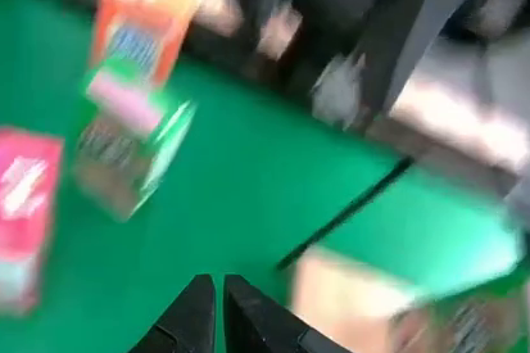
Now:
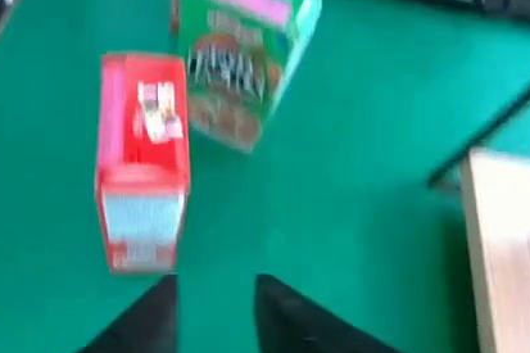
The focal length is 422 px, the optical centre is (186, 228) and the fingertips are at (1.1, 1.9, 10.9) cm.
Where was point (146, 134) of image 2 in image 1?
[7, 208]
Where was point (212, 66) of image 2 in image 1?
[98, 147]
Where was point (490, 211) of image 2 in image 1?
[317, 301]
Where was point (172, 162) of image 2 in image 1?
[21, 236]
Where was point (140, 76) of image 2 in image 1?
[19, 153]
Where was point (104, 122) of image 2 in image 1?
out of view
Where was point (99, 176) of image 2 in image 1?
out of view
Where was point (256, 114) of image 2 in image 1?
[132, 193]
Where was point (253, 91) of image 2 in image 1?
[129, 175]
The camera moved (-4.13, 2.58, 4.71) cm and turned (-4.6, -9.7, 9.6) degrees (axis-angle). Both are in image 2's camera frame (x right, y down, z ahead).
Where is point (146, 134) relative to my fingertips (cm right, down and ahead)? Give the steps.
In image 1: (7, 208)
Lens distortion: small
Without the rotation = (7, 208) rotated by (4.6, 9.7, -9.6) degrees = (82, 199)
Disparity in y = 199 - 134 = 65 px
Pixels from centre = 199 - 228 = -29 px
Depth = (focal length * move down - pixels from centre * move ahead) / disparity = (422 * 2.58 - (-29) * 4.71) / 65 = (1088.76 - (-136.59)) / 65 = 1225.35 / 65 = 18.9 cm
Right of the camera = (x - centre x) * depth / focal length = (146 - 186) * 18.9 / 422 = -1.8 cm
Down from the camera = (y - centre y) * depth / focal length = (134 - 228) * 18.9 / 422 = -4.2 cm
From the fingertips = (right, down, depth) - fingertips = (-1.8, -4.2, 18.9) - (1.1, 1.9, 10.9) = (-2.9, -6.1, 8.0) cm
Between the fingers? no
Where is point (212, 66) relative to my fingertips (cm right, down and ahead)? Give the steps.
In image 1: (98, 147)
Lens distortion: small
Without the rotation = (98, 147) rotated by (4.6, 9.7, -9.6) degrees = (155, 124)
Disparity in y = 124 - 66 = 58 px
Pixels from centre = 124 - 228 = -104 px
Depth = (focal length * move down - pixels from centre * move ahead) / disparity = (422 * 2.58 - (-104) * 4.71) / 58 = (1088.76 - (-489.84)) / 58 = 1578.6 / 58 = 27.2 cm
Right of the camera = (x - centre x) * depth / focal length = (212 - 186) * 27.2 / 422 = 1.7 cm
Down from the camera = (y - centre y) * depth / focal length = (66 - 228) * 27.2 / 422 = -10.4 cm
From the fingertips = (right, down, depth) - fingertips = (1.7, -10.4, 27.2) - (1.1, 1.9, 10.9) = (0.6, -12.3, 16.3) cm
Between the fingers? no
